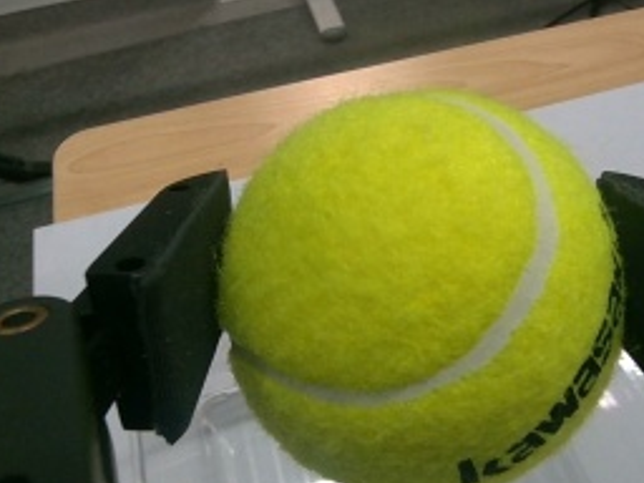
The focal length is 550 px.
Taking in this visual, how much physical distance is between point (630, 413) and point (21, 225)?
1251 mm

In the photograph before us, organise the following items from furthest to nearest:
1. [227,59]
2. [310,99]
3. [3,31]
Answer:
[3,31]
[227,59]
[310,99]

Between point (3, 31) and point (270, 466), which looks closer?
point (270, 466)

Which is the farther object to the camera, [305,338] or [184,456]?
[184,456]

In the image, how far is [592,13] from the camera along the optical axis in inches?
59.31

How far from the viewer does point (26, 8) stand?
1656mm

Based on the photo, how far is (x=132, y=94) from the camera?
144.4 cm

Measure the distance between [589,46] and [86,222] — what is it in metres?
0.386

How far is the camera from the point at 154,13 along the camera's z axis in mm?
1639

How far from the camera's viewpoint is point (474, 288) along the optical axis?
74 millimetres

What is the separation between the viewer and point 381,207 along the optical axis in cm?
7.9

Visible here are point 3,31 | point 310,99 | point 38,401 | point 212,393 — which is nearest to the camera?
point 38,401

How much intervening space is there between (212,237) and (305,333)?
0.029 meters

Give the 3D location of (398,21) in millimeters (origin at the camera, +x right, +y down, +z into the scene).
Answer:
(224, -633, 1571)

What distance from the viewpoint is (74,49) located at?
5.132 feet

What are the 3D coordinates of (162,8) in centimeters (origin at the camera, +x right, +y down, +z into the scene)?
(-45.8, -67.5, 165.4)

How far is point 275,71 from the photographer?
1468 mm

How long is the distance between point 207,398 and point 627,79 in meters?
0.370

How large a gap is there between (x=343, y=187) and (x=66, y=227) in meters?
0.285

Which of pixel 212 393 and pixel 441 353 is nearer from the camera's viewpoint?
pixel 441 353

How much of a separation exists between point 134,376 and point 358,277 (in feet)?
0.118

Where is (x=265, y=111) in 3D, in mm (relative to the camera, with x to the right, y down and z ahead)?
(-39, -92, 397)

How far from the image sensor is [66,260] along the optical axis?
311 mm
